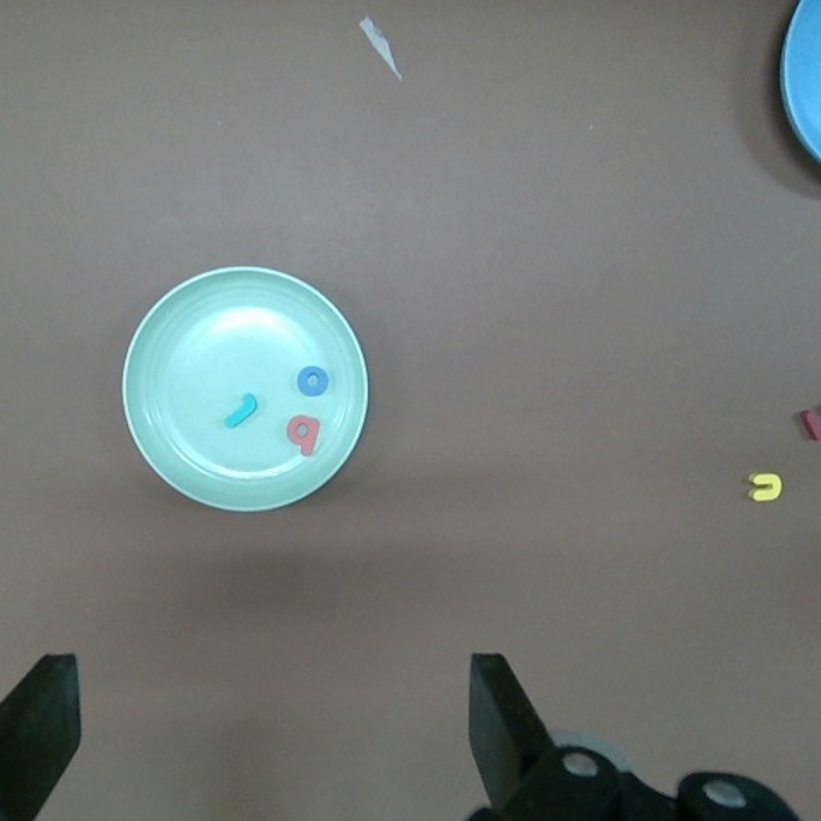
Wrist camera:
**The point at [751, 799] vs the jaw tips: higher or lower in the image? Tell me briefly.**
The point at [751, 799] is lower in the image.

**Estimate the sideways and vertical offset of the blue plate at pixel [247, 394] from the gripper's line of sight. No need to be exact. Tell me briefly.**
Translate 2 inches left and 2 inches up.

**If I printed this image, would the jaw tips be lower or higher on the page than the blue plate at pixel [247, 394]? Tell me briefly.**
The jaw tips are lower in the image.

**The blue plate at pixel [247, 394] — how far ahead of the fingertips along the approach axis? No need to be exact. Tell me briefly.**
Around 15 inches to go.

